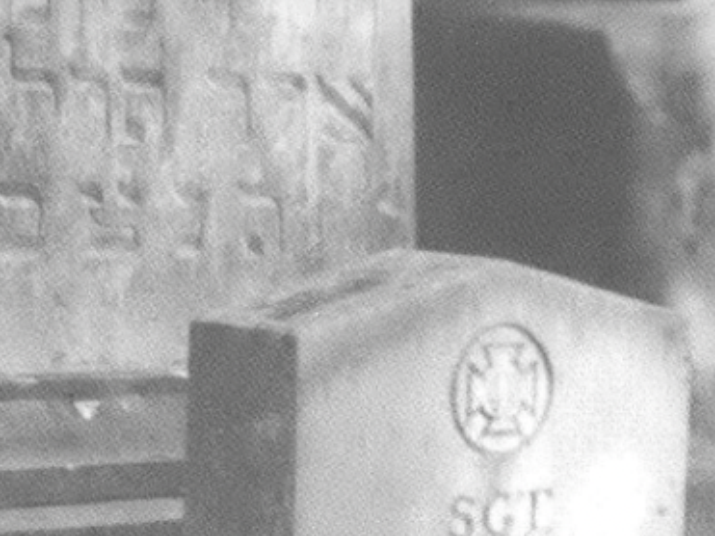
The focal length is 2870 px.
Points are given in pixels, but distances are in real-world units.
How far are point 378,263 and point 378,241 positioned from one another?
89cm

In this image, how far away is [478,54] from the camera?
6.49 metres

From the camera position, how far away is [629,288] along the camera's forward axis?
20.8 ft

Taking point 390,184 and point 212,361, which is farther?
point 390,184

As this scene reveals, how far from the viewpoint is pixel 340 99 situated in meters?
4.22

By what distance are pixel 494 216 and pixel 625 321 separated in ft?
10.3

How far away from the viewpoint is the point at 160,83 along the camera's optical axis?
13.1 ft

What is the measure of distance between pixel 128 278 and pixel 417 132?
8.59ft

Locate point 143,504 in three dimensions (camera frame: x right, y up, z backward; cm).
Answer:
(-28, -30, -370)

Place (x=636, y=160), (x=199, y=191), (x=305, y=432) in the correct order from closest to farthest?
(x=305, y=432)
(x=199, y=191)
(x=636, y=160)

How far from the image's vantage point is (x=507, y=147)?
6500 millimetres

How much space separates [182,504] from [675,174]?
2.79 metres

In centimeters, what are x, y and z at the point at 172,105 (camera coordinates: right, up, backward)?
(-26, 23, -401)

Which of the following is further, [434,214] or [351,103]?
[434,214]

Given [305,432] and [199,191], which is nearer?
[305,432]

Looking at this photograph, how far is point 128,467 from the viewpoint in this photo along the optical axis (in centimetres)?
375

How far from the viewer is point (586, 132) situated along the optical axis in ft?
20.8

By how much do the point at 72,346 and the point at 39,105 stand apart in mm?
339

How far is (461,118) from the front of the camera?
21.3 ft

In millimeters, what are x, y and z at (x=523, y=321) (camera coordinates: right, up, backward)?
(191, -61, -3323)

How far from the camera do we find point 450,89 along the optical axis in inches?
257

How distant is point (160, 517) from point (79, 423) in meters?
0.24

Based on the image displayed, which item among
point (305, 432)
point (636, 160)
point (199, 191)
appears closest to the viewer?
point (305, 432)
